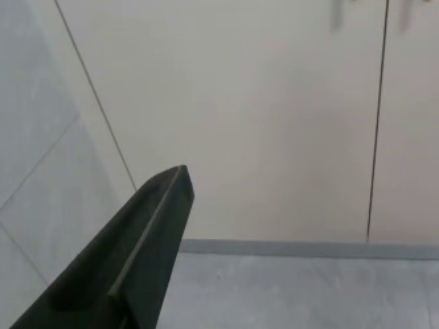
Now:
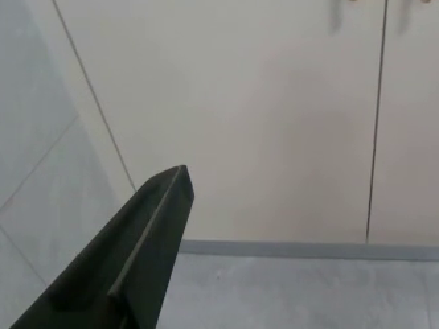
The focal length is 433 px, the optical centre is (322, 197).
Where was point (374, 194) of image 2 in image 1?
[375, 194]
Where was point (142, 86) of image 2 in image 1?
[142, 85]
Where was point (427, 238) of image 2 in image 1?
[428, 238]
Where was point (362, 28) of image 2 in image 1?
[363, 27]
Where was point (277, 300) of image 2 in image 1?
[277, 299]
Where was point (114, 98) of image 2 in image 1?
[114, 97]
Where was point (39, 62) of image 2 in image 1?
[39, 61]
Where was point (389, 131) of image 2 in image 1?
[390, 131]
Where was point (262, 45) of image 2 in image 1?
[263, 44]
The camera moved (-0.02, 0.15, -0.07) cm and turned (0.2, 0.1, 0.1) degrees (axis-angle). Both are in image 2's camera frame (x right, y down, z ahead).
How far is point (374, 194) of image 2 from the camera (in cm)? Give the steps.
In image 1: (375, 194)
Lens distortion: small
With the camera's turn undone = (375, 194) rotated by (-0.2, -0.1, -0.1) degrees = (374, 195)
Parallax in y = 195 − 194 = 1 px, too small to triangulate
Estimated depth ≈ 70.5 cm
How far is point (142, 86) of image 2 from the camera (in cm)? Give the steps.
In image 1: (142, 85)
Lens distortion: small
With the camera's turn undone = (142, 85) rotated by (-0.2, -0.1, -0.1) degrees = (141, 87)
Parallax in x = 141 − 142 = -1 px, too small to triangulate
Estimated depth ≈ 57.9 cm
